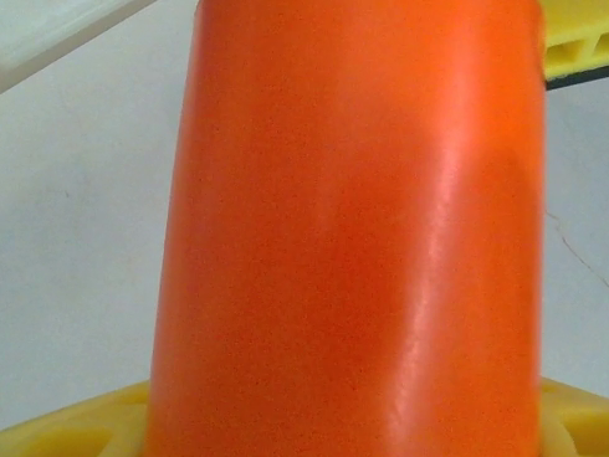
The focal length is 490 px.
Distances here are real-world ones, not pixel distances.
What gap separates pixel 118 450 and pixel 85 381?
22.9 centimetres

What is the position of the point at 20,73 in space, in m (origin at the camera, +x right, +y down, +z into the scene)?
(-0.242, -0.132, 0.419)

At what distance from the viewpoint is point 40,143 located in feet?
1.20

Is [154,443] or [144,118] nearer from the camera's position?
[154,443]

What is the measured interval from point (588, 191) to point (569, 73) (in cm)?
30.2

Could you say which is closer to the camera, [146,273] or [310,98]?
[310,98]

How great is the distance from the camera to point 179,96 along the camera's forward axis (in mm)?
404

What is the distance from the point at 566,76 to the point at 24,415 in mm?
284

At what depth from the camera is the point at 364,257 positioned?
0.177ft

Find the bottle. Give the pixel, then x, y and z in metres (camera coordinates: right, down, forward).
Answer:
(348, 226), at (0.005, 0.000, 0.054)

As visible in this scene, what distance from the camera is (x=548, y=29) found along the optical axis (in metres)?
0.09

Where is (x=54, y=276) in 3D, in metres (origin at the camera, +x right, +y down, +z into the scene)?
(-0.153, 0.029, 0.304)

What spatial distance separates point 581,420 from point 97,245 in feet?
0.99

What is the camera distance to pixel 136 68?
42.1cm

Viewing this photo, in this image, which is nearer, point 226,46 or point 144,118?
point 226,46

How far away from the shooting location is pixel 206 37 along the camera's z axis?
0.214 ft

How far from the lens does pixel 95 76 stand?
413 millimetres

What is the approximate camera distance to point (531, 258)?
0.06 meters
